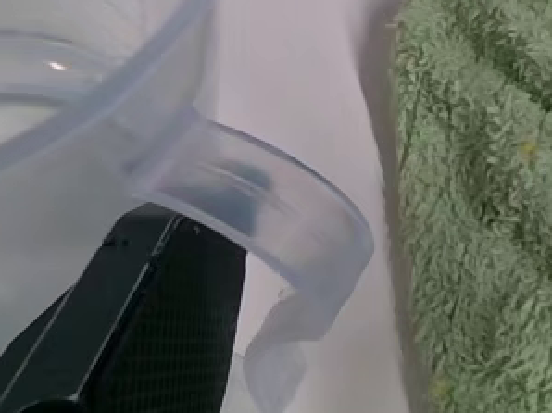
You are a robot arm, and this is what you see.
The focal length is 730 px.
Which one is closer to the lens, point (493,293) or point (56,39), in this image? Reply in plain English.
Between point (56,39) and point (493,293), the nearer to the camera turns out to be point (493,293).
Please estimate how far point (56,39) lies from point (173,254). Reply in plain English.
Going straight from point (56,39) to point (173,254) covers 125mm.
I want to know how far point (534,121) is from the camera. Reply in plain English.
The estimated depth of point (534,121) from the camera is 166mm.
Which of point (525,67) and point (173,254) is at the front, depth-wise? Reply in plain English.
In the depth comparison of point (525,67) and point (173,254), the closer one is point (173,254).
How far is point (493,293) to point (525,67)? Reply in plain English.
A string stretched from point (493,293) to point (525,67) would measure 62mm.
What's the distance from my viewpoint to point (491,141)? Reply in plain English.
Along the camera's viewing axis, point (491,141) is 166mm out.
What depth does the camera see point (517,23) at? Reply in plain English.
In this image, the depth of point (517,23) is roughly 181mm.
